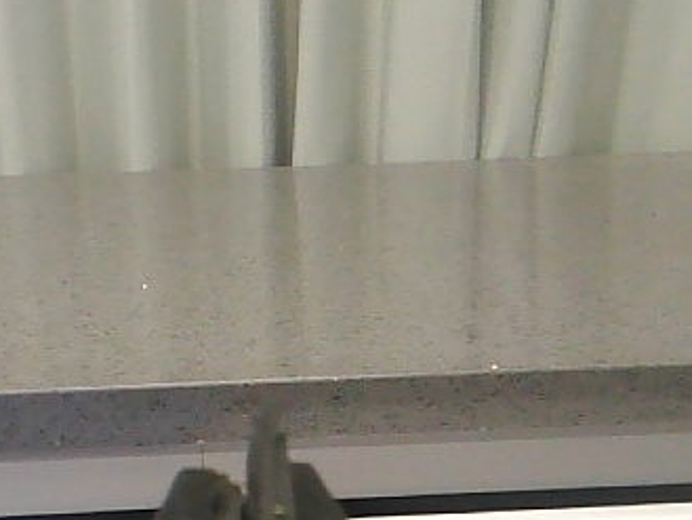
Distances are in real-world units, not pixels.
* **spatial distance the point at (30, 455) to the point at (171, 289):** 19 cm
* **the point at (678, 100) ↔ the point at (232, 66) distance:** 52 cm
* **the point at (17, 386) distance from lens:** 57 cm
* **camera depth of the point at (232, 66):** 114 cm
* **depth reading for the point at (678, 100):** 126 cm
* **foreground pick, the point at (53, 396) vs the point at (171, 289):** The point at (53, 396)
